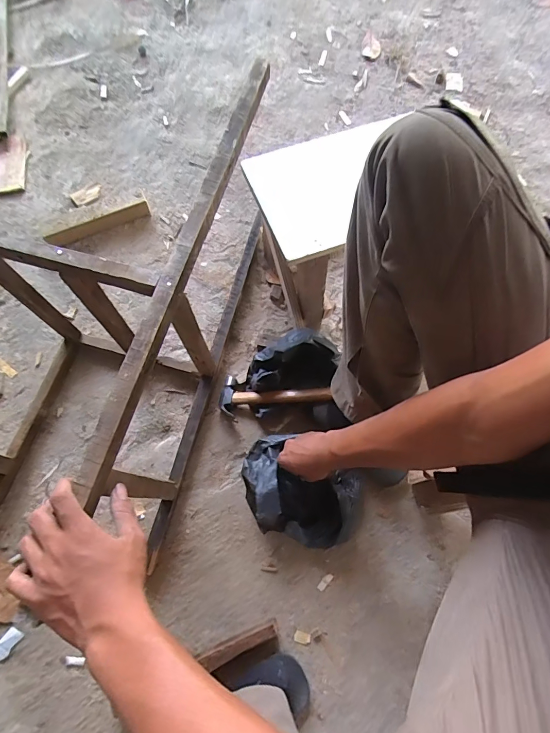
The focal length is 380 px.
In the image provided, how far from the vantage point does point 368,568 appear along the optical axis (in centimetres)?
65.6

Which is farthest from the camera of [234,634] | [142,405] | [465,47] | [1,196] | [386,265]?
[465,47]

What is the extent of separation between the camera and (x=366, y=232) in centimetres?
42.0

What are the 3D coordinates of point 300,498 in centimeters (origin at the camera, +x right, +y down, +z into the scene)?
(4.4, 22.6, 65.1)

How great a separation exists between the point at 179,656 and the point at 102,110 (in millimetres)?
1233

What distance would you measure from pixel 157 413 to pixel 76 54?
3.529 ft

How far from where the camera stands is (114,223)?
0.875 metres

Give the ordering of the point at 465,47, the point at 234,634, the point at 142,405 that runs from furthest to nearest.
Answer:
1. the point at 465,47
2. the point at 142,405
3. the point at 234,634

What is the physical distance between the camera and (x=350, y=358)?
0.531 m

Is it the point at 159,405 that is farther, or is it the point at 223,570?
the point at 159,405

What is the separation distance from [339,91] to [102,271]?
965mm

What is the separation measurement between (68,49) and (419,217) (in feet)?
4.184

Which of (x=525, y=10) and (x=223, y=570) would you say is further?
(x=525, y=10)

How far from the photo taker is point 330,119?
1.026 m

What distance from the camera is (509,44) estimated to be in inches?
45.17

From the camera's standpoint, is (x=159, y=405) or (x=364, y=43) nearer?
(x=159, y=405)

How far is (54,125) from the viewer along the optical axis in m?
0.994

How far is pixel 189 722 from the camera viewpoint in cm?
23.1

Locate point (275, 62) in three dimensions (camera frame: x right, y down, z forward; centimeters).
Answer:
(0.1, -86.8, 108.5)

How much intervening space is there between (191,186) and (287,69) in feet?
1.588

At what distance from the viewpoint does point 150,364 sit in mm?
426

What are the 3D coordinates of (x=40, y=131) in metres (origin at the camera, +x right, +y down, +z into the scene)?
(-0.606, -0.609, 0.984)

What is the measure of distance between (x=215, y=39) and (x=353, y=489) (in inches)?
51.12
